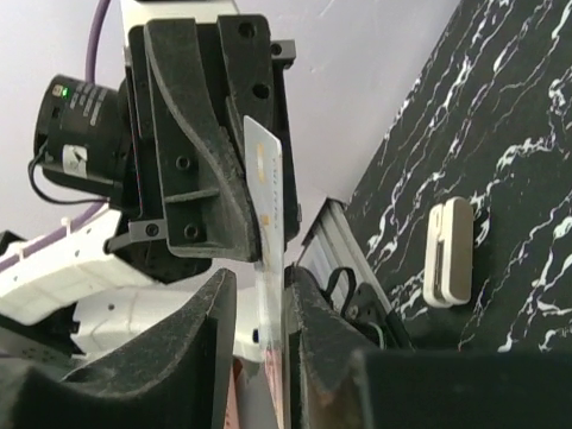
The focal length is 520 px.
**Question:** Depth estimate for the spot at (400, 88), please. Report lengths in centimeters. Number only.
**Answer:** 73.2

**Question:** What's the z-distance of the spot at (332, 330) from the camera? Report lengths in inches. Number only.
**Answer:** 3.7

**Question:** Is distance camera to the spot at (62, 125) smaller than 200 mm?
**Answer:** no

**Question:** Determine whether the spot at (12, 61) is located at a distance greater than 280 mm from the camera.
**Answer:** yes

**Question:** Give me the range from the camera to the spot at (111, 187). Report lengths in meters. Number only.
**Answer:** 0.312

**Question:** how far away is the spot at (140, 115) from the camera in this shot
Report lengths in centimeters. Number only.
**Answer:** 22.3

